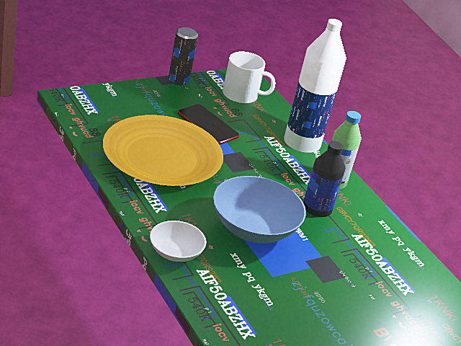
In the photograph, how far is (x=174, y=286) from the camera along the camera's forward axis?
1.759 m

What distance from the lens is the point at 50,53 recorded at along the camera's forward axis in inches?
163.29

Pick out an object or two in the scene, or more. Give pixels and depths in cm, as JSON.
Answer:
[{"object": "bottle", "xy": [325, 181], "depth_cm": 195.7}, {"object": "can", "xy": [183, 55], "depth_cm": 228.4}]

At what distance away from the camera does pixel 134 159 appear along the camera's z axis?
204.7 cm

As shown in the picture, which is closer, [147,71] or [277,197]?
[277,197]

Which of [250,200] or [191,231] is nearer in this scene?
[191,231]

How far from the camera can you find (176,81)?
91.54 inches

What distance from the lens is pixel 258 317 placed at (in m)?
1.733

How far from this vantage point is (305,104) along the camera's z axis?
2.132 metres

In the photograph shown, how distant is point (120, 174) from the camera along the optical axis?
200.4 cm

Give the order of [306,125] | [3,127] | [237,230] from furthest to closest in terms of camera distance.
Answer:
[3,127], [306,125], [237,230]

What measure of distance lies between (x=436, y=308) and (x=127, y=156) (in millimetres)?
709

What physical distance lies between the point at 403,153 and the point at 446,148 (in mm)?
228

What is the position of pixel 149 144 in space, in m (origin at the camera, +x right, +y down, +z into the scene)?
(-0.177, -0.062, 2.103)

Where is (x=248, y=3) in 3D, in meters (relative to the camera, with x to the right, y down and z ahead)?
(0.094, -0.860, 4.906)

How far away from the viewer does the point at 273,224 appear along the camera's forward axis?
1953 mm

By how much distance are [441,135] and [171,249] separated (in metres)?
2.595

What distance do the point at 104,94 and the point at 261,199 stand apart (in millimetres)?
502
